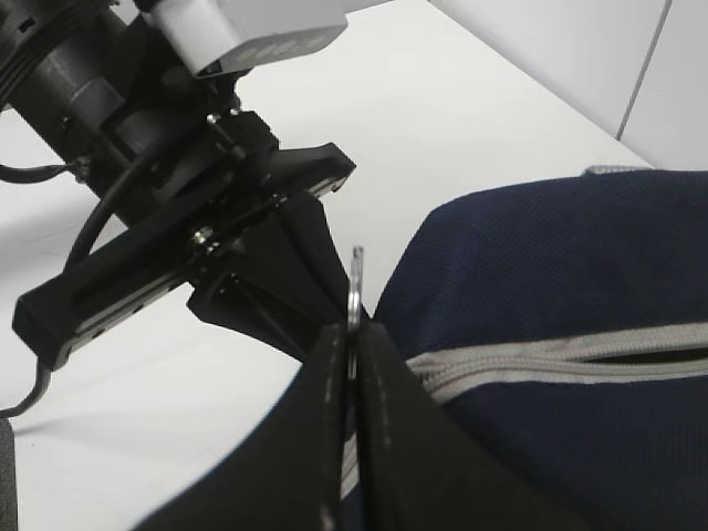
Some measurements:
**Question:** Give me the direct distance from the point at <441, 127> to the point at <3, 398>. Answer in inches. No need to be exact. Digits only.
**Answer:** 19

**Question:** Estimate how far the point at <89, 430> lies from the point at <472, 31> in the physical scene. Answer in inches. No need to be exact. Digits only.
**Answer:** 27

**Question:** What's the depth of the point at <89, 430> in this frame? Answer in inches. No need to be exact. Digits only.
**Answer:** 16

**Question:** Tell me: the point at <136, 319> or the point at <384, 188>, which is nearer the camera?
**Answer:** point at <136, 319>

